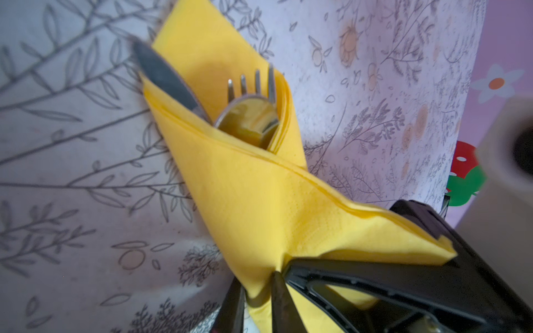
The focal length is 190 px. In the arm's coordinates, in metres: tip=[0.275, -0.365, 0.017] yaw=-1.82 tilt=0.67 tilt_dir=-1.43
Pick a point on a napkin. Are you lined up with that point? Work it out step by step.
Napkin: at (274, 215)
Going straight down, the gripper lands at: (257, 282)
Error right in the image ≈ 0.001 m
Error up in the image ≈ 0.036 m
Image right, in the arm's axes = (cos(yaw), sin(yaw)) = (cos(-1.82), sin(-1.82)) = (-0.247, -0.969)
Image up, in the arm's axes = (-sin(yaw), cos(yaw)) = (0.969, -0.247)
Move = error right × image right + error up × image up = 0.001 × (-0.247, -0.969) + 0.036 × (0.969, -0.247) = (0.035, -0.010) m
New position = tip + move = (0.275, -0.365) + (0.035, -0.010) = (0.310, -0.375) m
Distance to move = √(0.035² + (-0.010)²) = 0.036 m
Lined up (within 0.02 m)? 0.036 ≥ 0.02, so no
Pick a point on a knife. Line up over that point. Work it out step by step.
Knife: at (154, 66)
Going straight down, the gripper lands at: (257, 282)
Error right in the image ≈ -0.036 m
Error up in the image ≈ 0.088 m
Image right, in the arm's axes = (cos(yaw), sin(yaw)) = (cos(-1.82), sin(-1.82)) = (-0.247, -0.969)
Image up, in the arm's axes = (-sin(yaw), cos(yaw)) = (0.969, -0.247)
Move = error right × image right + error up × image up = -0.036 × (-0.247, -0.969) + 0.088 × (0.969, -0.247) = (0.094, 0.013) m
New position = tip + move = (0.275, -0.365) + (0.094, 0.013) = (0.369, -0.352) m
Distance to move = √(0.094² + 0.013²) = 0.095 m
Lined up before the move (within 0.02 m)? 0.095 ≥ 0.02, so no
